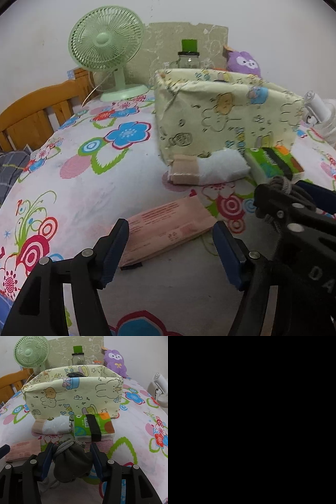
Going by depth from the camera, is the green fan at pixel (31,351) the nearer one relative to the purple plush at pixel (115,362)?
Yes
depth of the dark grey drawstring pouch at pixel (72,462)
88 millimetres
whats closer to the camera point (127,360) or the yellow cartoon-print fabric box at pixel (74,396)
The yellow cartoon-print fabric box at pixel (74,396)
